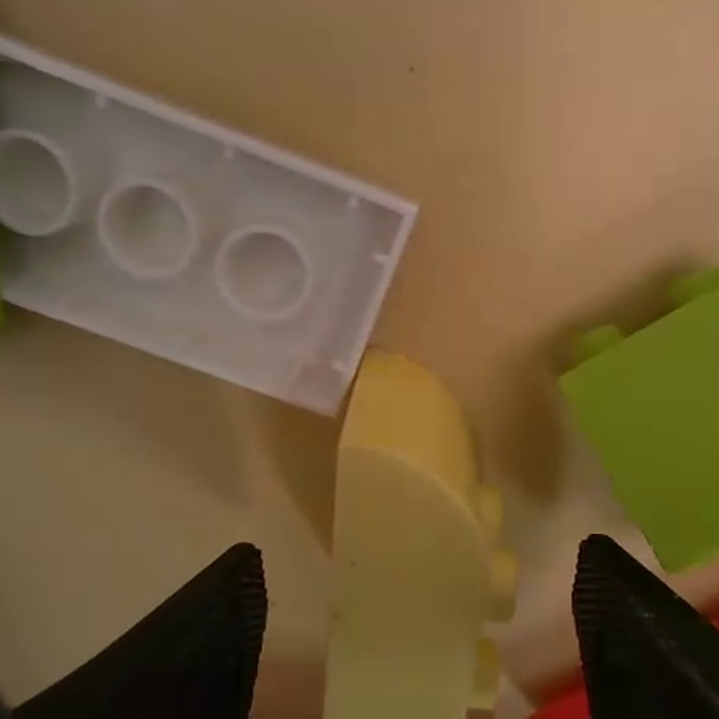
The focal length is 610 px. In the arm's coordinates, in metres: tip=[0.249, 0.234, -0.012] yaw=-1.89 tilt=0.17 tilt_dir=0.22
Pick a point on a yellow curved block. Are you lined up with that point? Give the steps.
Yellow curved block: at (408, 594)
Where the gripper would land: (422, 573)
Error right in the picture ≈ 0.000 m
Error up in the picture ≈ 0.009 m, after correcting for the viewing angle (in raw pixels, the point is below the landing spot)
Picture right, in the arm's axes = (cos(yaw), sin(yaw)) = (cos(-1.89), sin(-1.89)) = (-0.314, -0.949)
Picture up, in the arm's axes = (-sin(yaw), cos(yaw)) = (0.949, -0.314)
Move = error right × picture right + error up × picture up = 0.000 × (-0.314, -0.949) + 0.009 × (0.949, -0.314) = (0.009, -0.003) m
Target = tip + move = (0.249, 0.234) + (0.009, -0.003) = (0.258, 0.231) m
Length of the move = √(0.009² + (-0.003)²) = 0.009 m
Lined up (within 0.02 m)? 0.009 < 0.02, so yes
